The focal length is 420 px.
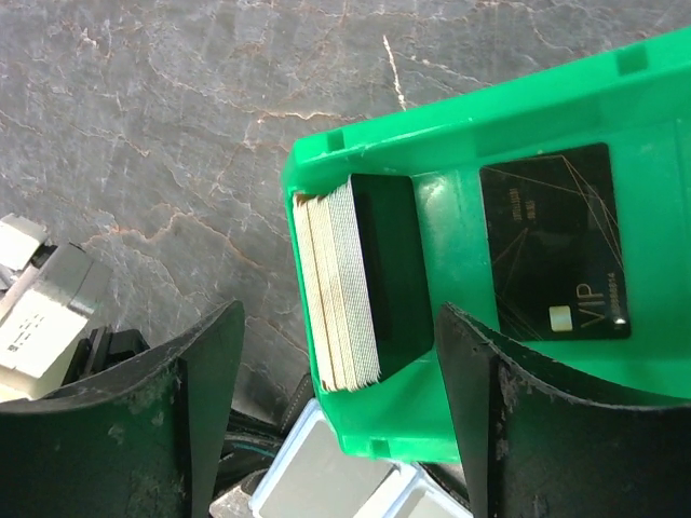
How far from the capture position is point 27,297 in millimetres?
154

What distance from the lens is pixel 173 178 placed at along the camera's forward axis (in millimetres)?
293

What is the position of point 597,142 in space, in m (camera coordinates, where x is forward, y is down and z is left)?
(0.180, -0.051, -0.109)

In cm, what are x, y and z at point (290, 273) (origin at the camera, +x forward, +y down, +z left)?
(25.9, 0.8, 3.2)

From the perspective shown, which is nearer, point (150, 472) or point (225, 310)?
point (150, 472)

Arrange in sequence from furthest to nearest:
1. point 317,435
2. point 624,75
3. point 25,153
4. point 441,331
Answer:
1. point 25,153
2. point 317,435
3. point 441,331
4. point 624,75

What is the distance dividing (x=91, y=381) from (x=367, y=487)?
0.198 metres

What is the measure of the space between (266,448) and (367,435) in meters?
0.116

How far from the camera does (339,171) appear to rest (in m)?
0.178

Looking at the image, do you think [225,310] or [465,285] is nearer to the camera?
[225,310]

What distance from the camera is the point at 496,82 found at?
19.7cm

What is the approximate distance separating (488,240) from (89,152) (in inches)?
12.09

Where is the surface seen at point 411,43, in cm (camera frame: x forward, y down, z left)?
(21.2, -10.9, -3.4)

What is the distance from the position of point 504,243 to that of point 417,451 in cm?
10.6

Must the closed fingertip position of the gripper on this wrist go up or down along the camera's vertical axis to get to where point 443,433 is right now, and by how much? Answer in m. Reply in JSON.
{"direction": "down", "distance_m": 0.043}

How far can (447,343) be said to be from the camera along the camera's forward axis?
0.433ft

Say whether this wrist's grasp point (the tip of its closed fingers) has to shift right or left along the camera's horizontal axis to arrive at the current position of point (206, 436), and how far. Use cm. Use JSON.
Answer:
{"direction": "left", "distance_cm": 3.3}

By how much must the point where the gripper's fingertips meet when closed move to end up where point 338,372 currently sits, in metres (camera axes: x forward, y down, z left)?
(0.031, 0.030, 0.000)

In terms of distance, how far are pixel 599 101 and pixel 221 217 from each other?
0.717 ft

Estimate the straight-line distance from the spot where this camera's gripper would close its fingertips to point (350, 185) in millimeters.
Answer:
54

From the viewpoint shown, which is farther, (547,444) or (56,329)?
(56,329)

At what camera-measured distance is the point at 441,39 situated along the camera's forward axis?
0.674 feet

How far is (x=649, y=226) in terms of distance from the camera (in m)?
0.177

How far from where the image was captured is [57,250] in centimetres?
17.6

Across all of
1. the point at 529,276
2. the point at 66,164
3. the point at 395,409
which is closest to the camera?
the point at 395,409

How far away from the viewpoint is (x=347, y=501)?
0.242 m
